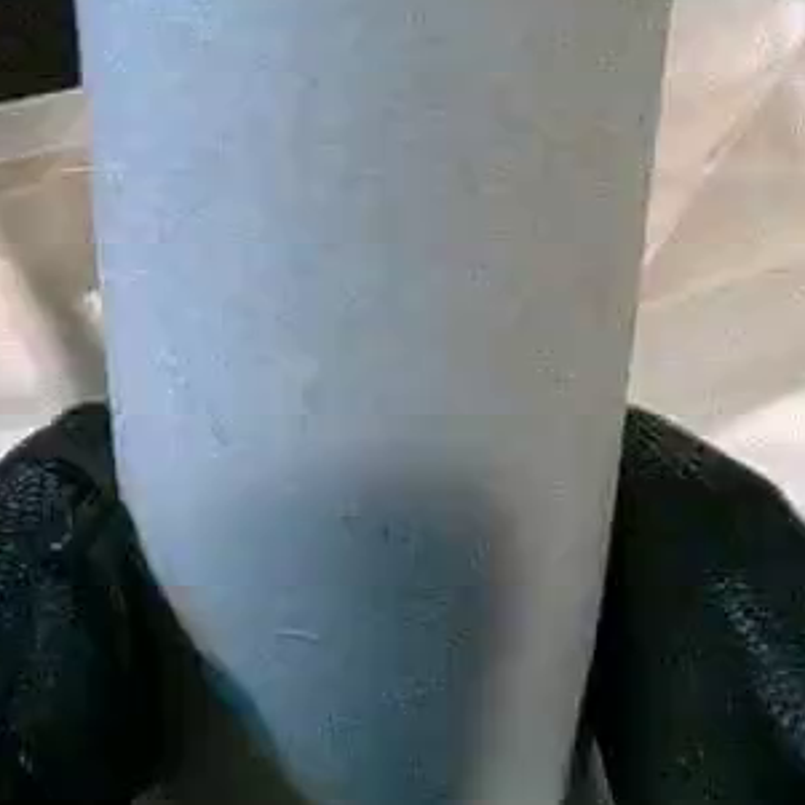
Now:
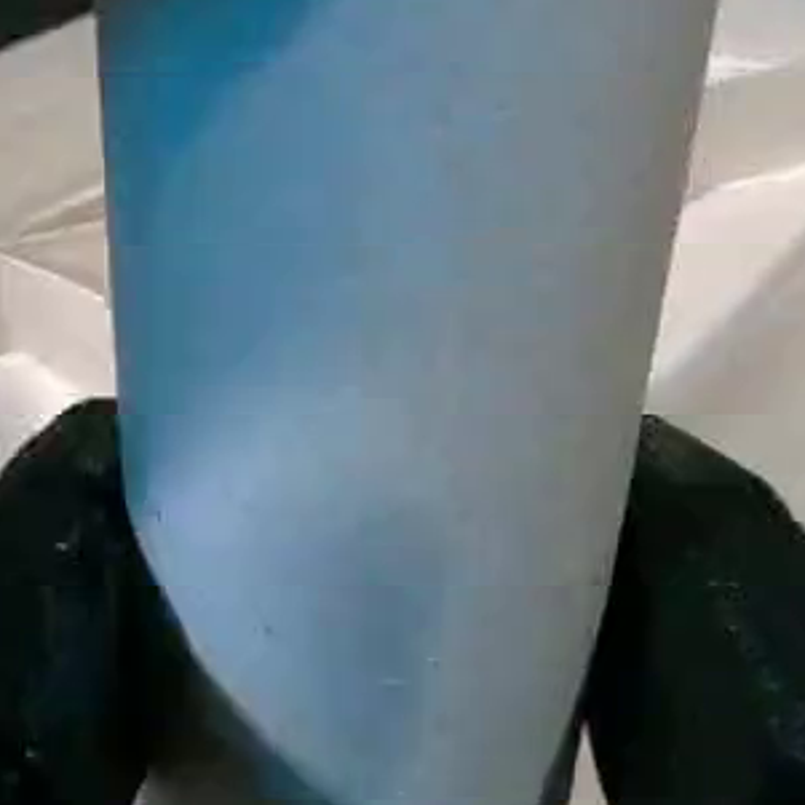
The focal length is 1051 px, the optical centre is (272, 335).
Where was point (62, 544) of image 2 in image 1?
on the gripper
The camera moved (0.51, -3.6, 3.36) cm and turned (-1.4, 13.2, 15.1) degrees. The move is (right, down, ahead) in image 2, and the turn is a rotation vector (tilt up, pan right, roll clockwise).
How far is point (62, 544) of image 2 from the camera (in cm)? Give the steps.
In image 1: it moves with the camera, so can't triangulate
Estimated depth: about 7.8 cm
